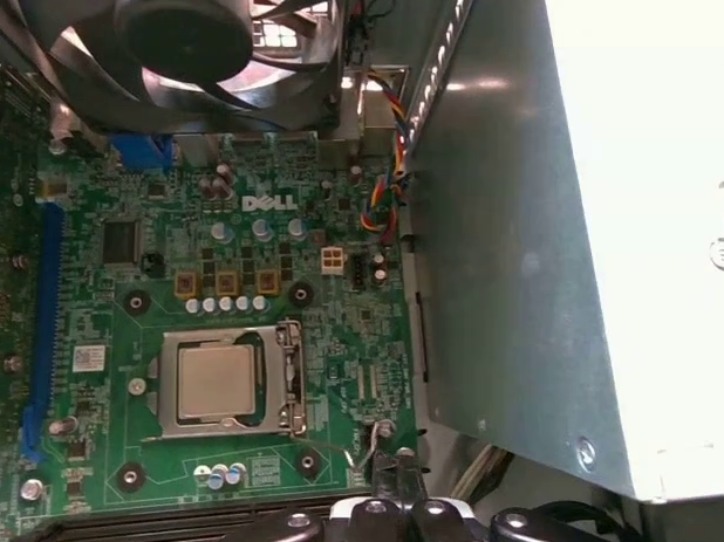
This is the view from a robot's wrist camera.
Measured from the camera, the farther of the point at <209, 457> and the point at <708, 406> is the point at <209, 457>.
The distance between the lens and the point at <701, 290> is 3.3 inches.
The point at <381, 397> sits 8.4 inches from the camera.
Between the point at <710, 414> and the point at <157, 311>, the one that comes first in depth is the point at <710, 414>.
From the point at <381, 397> to the point at <157, 311> it is 4.3 inches.
The point at <364, 479> is at a depth of 7.8 inches.
